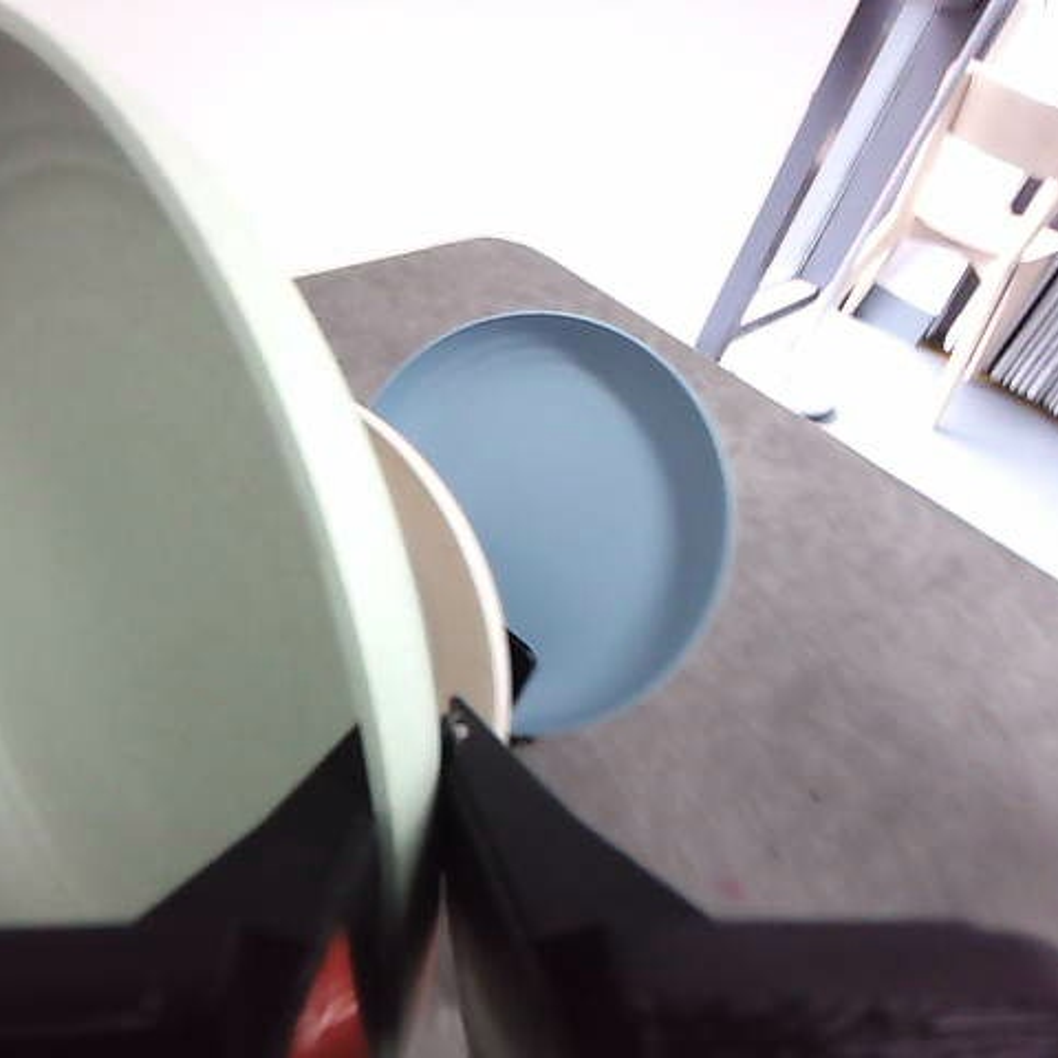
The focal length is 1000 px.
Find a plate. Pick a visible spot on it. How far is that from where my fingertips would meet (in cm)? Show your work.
Where the fingertips would meet: at (419, 732), depth ≈ 13.3 cm
Plate: at (576, 452), depth ≈ 49.2 cm
Ahead = object depth - fingertip depth = 49.2 - 13.3 = 35.9 cm
Right of the fingertips ≈ 7.7 cm
Down from the fingertips ≈ -6.5 cm
Distance = √(ahead² + right² + down²) = √(35.9² + 7.7² + (-6.5)²) = 37.3 cm
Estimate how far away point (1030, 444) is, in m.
2.95
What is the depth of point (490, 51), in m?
0.85
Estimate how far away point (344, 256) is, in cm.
88.3
